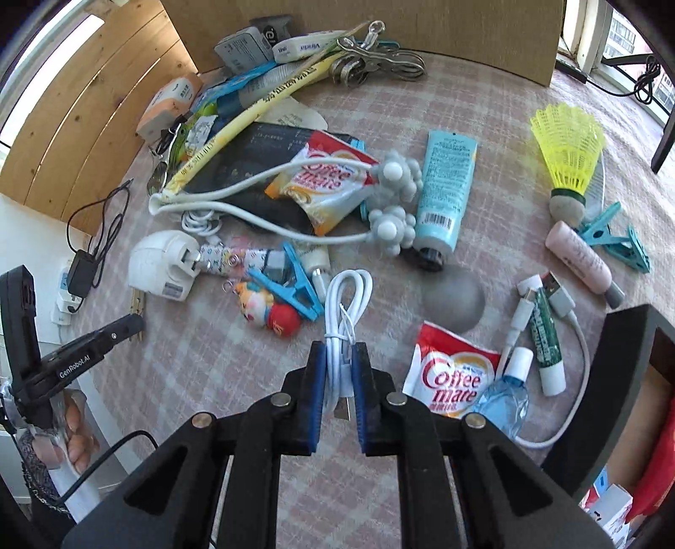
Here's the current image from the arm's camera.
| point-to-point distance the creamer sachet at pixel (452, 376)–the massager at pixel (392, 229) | 82mm |
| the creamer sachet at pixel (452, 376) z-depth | 121mm |
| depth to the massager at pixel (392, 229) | 111mm |
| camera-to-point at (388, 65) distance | 171mm |
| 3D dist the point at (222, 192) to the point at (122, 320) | 154mm |
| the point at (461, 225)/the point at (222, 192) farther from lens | the point at (222, 192) |
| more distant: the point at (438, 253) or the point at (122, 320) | the point at (122, 320) |
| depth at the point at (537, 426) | 105mm |
